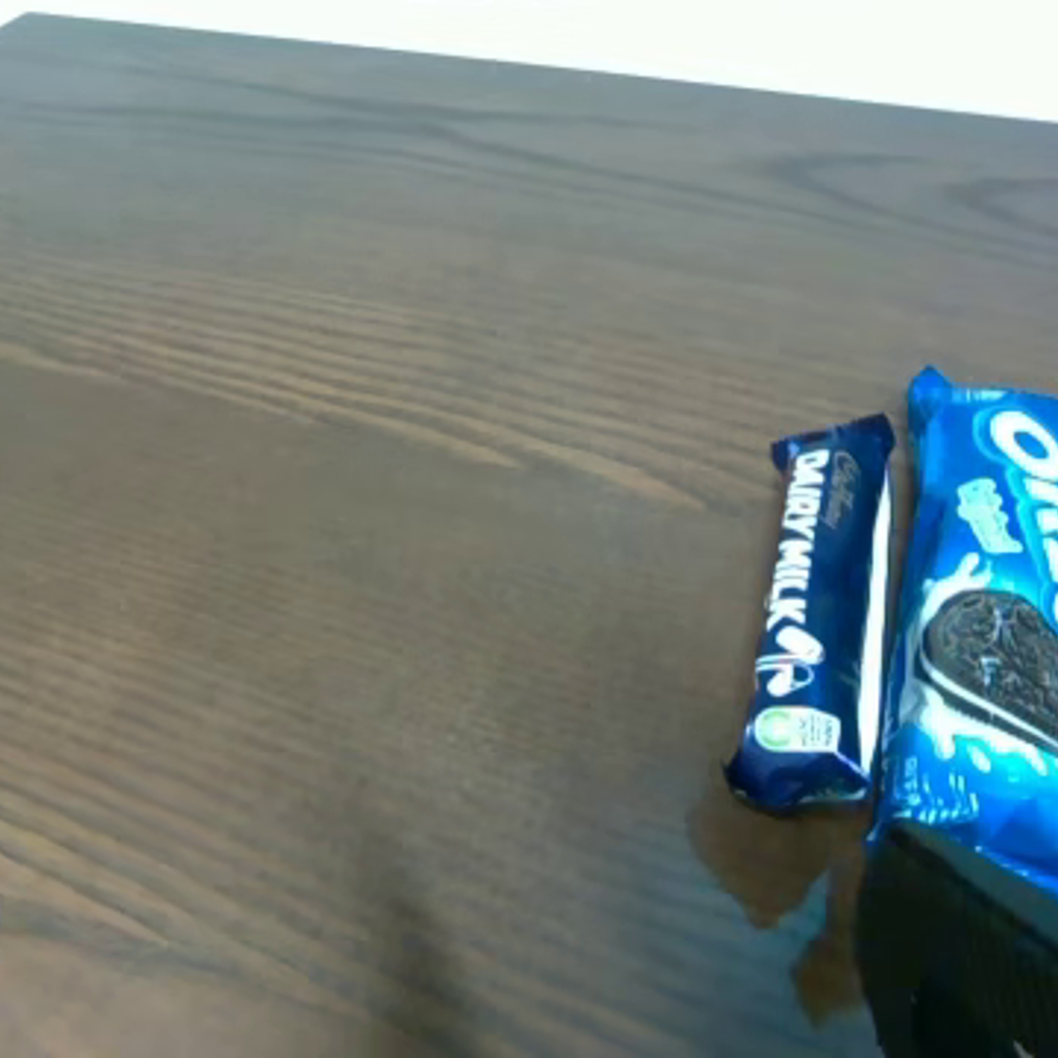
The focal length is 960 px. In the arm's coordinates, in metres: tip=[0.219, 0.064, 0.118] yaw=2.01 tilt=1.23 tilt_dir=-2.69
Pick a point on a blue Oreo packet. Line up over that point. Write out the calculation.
Blue Oreo packet: pixel (994, 762)
Spot straight below the gripper: below the picture
Gap right in the picture ≈ 0.124 m
Gap up in the picture ≈ 0.063 m
Picture right, in the arm's axes = (cos(yaw), sin(yaw)) = (cos(2.01), sin(2.01)) = (-0.425, 0.905)
Picture up, in the arm's axes = (-sin(yaw), cos(yaw)) = (-0.905, -0.425)
Move = gap right × picture right + gap up × picture up = 0.124 × (-0.425, 0.905) + 0.063 × (-0.905, -0.425) = (-0.110, 0.085) m
Goal = tip + move = (0.219, 0.064) + (-0.110, 0.085) = (0.109, 0.149) m
Distance to move = √((-0.110)² + 0.085²) = 0.139 m
Lined up before the move (within 0.02 m)? 0.139 ≥ 0.02, so no
